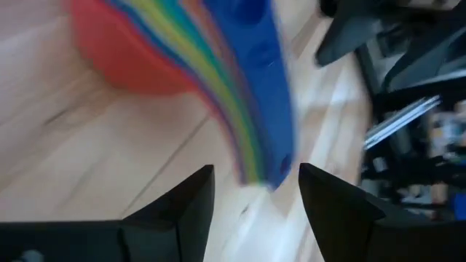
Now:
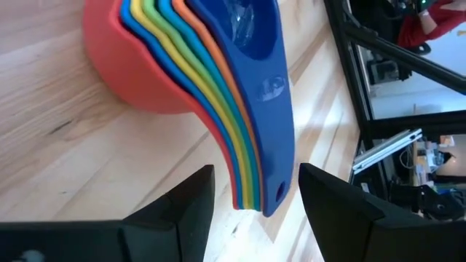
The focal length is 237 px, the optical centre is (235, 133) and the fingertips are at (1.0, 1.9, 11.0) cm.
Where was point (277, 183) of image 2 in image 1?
[281, 156]
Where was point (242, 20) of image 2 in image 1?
out of view
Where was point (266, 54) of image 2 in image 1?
[257, 17]
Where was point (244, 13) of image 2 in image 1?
out of view
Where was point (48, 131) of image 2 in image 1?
[44, 120]
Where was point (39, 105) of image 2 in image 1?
[33, 95]
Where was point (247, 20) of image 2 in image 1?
out of view
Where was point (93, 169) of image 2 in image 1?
[92, 159]
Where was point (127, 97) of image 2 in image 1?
[120, 83]
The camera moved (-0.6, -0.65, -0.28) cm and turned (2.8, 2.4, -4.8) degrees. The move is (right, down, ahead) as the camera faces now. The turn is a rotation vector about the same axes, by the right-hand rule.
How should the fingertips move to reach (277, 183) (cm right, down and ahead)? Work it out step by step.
Match in image 1: (281, 156)
Lens distortion: small
With the camera's turn undone = (281, 156) rotated by (-2.8, -2.4, 4.8) degrees = (268, 171)
Shift in y = 171 - 183 = -12 px
Pixels from centre = 171 - 133 = 38 px
Depth = (focal length * move down - pixels from centre * move ahead) / shift = (237 * (-0.65) - 38 * (-0.28)) / (-12) = (-154.05 - (-10.64)) / (-12) = -143.41 / (-12) = 12.0 cm
Right of the camera = (x - centre x) * depth / focal length = (277 - 235) * 12.0 / 237 = 2.1 cm
Down from the camera = (y - centre y) * depth / focal length = (183 - 133) * 12.0 / 237 = 2.5 cm
Offset = (right, down, depth) - fingertips = (2.1, 2.5, 12.0) - (1.0, 1.9, 11.0) = (1.1, 0.6, 1.0) cm
Between the fingers? maybe
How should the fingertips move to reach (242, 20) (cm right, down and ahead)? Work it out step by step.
Match in image 1: out of view, so can't triangulate
Estimated depth: about 9.8 cm
Right of the camera = (x - centre x) * depth / focal length = (242 - 235) * 9.8 / 237 = 0.3 cm
Down from the camera = (y - centre y) * depth / focal length = (20 - 133) * 9.8 / 237 = -4.7 cm
Offset = (right, down, depth) - fingertips = (0.3, -4.7, 9.8) - (1.0, 1.9, 11.0) = (-0.7, -6.6, -1.2) cm
Between the fingers? no
